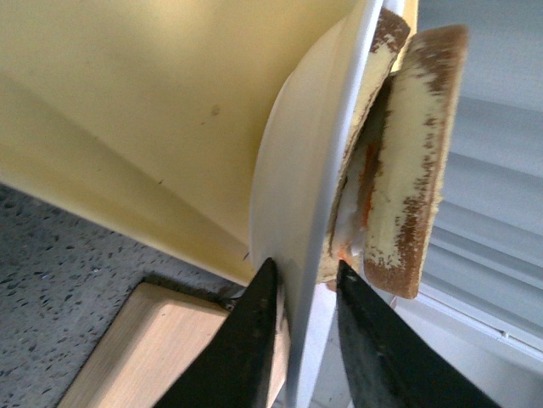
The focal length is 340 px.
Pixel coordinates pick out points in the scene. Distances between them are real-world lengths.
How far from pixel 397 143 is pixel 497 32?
0.922 ft

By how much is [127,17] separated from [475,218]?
603 millimetres

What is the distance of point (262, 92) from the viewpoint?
0.141m

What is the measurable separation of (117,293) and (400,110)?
112mm

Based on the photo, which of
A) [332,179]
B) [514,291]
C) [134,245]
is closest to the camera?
[332,179]

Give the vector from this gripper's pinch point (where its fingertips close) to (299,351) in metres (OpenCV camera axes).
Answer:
(-0.004, 0.014, -0.026)

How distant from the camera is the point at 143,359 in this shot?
124 millimetres

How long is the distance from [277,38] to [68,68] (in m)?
0.086

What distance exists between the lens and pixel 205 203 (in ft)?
0.441

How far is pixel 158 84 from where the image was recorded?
9.8 centimetres

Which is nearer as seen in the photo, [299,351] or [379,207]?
[299,351]

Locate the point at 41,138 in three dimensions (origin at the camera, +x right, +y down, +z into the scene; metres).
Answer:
(-0.050, -0.015, 0.073)

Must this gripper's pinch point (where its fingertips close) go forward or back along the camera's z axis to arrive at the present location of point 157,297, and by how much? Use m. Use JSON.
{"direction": "forward", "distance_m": 0.023}

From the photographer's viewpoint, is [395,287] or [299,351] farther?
[395,287]

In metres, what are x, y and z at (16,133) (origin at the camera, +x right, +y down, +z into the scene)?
(-0.052, -0.015, 0.069)

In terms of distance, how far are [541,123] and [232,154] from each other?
0.370 metres

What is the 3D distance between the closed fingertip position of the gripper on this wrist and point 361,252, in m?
0.026

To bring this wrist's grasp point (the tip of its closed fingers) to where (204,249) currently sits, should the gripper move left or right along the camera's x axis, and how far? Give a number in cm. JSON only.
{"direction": "left", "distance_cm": 3.7}

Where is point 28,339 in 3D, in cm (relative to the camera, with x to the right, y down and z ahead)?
(-7.2, 3.9, 10.0)

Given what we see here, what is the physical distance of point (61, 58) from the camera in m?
0.074

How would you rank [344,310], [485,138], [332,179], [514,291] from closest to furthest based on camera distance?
[332,179], [344,310], [485,138], [514,291]

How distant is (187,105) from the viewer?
0.111 metres

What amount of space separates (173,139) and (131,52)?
0.097ft

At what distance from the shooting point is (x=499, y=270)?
0.704 meters

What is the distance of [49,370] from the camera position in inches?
4.31

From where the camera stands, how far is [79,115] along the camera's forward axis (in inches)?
3.16

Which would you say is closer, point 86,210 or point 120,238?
point 86,210
